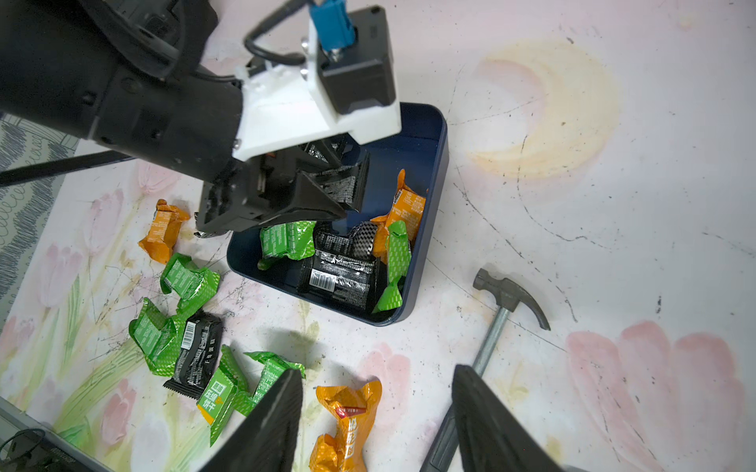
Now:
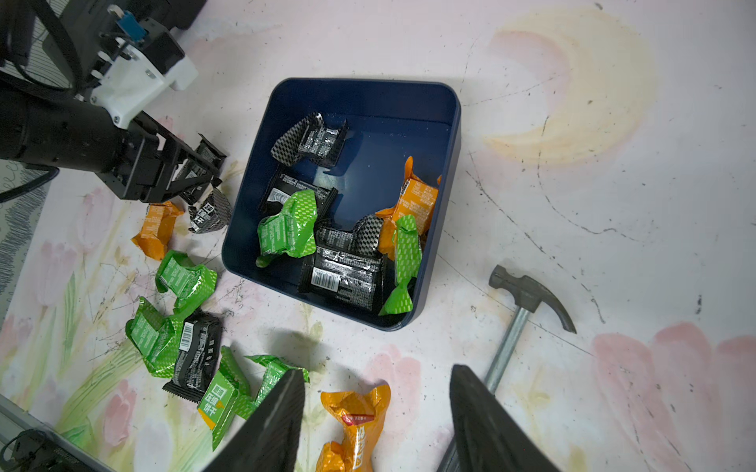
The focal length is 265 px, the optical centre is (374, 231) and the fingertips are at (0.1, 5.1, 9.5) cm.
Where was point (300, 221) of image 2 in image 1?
[300, 226]
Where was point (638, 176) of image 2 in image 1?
[606, 189]
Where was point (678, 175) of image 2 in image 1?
[639, 189]
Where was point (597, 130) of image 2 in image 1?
[570, 148]
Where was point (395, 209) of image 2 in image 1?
[388, 216]
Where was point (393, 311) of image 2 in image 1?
[384, 308]
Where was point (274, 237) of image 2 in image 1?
[275, 241]
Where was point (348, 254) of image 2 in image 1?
[344, 257]
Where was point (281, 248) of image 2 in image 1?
[282, 251]
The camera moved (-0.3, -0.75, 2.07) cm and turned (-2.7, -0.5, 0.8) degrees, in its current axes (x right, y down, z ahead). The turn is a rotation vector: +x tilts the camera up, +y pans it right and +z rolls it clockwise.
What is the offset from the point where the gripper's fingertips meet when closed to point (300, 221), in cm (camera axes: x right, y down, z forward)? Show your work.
In image 1: (300, 226)
Lens distortion: small
Without the rotation = (300, 226) rotated by (2.7, 0.5, -0.8) degrees = (302, 215)
Shift in y = 215 - 221 = -6 px, too small to triangulate
Depth: about 25.5 cm
Right of the camera = (x - centre x) * depth / focal length = (300 - 374) * 25.5 / 265 = -7.1 cm
Down from the camera = (y - centre y) * depth / focal length = (221 - 231) * 25.5 / 265 = -1.0 cm
From the fingertips = (right, down, depth) - fingertips = (-7.1, -1.0, 25.5) - (0.1, 5.1, 9.5) = (-7.2, -6.1, 16.0) cm
Between the fingers? no
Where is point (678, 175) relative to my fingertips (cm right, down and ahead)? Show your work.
In image 1: (639, 189)
Lens distortion: small
Without the rotation = (639, 189) rotated by (2.7, 0.5, -0.8) degrees = (645, 172)
Shift in x = 645 - 678 = -33 px
Pixels from centre = 645 - 374 = 271 px
Depth = (focal length * move right - pixels from centre * move ahead) / shift = (265 * (-0.3) - 271 * 2.07) / (-33) = (-79.5 - 560.97) / (-33) = -640.47 / (-33) = 19.4 cm
Right of the camera: about 22.3 cm
Down from the camera: about -3.8 cm
From the fingertips = (right, down, depth) - fingertips = (22.3, -3.8, 19.4) - (0.1, 5.1, 9.5) = (22.2, -8.9, 9.9) cm
Between the fingers? no
